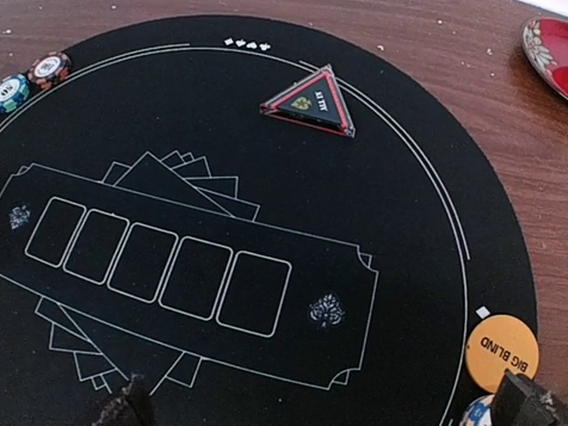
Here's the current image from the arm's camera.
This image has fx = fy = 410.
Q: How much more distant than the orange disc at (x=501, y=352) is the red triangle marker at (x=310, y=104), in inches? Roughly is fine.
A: 3
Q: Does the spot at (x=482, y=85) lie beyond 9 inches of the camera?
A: yes
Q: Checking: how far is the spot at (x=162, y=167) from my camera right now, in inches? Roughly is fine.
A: 10
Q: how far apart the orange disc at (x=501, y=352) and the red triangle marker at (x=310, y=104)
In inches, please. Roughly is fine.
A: 8
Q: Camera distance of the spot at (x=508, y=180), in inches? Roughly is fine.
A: 10
